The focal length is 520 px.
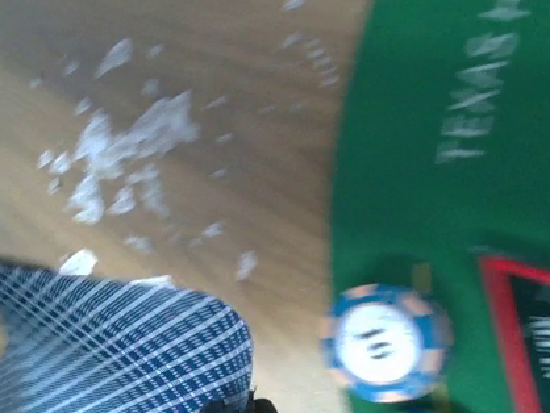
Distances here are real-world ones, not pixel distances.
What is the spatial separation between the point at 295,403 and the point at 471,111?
13.0cm

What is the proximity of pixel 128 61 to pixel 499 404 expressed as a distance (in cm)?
23.6

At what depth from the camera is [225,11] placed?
9.56 inches

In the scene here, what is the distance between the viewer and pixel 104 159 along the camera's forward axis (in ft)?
0.932

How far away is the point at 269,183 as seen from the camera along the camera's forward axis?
223 millimetres

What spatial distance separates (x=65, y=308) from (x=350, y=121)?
12.7 cm

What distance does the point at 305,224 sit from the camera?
8.36 inches

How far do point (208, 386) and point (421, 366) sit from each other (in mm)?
91

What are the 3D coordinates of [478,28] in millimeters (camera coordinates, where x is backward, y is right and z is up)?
(-180, 67, 59)

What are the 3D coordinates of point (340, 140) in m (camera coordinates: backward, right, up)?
(-0.204, 0.025, 0.025)

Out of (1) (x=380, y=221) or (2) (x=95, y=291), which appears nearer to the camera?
(2) (x=95, y=291)

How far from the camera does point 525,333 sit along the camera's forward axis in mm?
156

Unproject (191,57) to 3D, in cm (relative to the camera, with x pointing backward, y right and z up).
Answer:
(-25.2, -4.1, 7.2)

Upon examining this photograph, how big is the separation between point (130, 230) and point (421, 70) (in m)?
0.162

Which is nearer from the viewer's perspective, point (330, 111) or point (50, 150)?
point (330, 111)

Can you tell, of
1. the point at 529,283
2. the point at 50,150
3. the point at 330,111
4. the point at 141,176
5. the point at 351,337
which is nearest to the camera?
the point at 529,283

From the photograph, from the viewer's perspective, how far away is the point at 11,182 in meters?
0.336

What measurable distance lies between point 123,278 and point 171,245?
0.040m

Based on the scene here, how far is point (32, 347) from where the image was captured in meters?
0.126

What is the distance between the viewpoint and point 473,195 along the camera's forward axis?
6.96 inches

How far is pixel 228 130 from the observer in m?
0.237

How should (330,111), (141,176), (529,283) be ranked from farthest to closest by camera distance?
1. (141,176)
2. (330,111)
3. (529,283)

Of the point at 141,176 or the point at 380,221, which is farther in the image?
the point at 141,176
